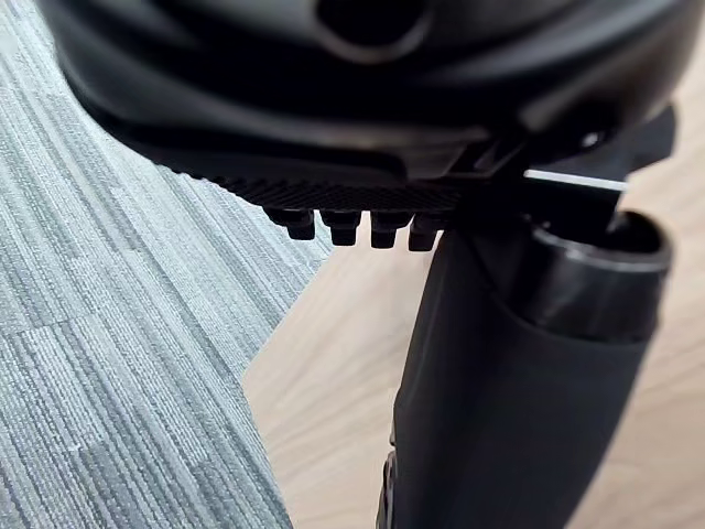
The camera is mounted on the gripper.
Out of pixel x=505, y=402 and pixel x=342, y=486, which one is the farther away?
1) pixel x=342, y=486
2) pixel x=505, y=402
1
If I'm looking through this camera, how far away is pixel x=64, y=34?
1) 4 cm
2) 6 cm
1
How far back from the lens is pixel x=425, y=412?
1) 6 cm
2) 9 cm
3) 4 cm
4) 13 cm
1
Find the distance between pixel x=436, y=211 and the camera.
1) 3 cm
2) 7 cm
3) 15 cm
2
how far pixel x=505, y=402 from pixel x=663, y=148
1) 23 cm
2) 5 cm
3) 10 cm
2
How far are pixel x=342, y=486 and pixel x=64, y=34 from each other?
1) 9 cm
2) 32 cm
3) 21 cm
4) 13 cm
2
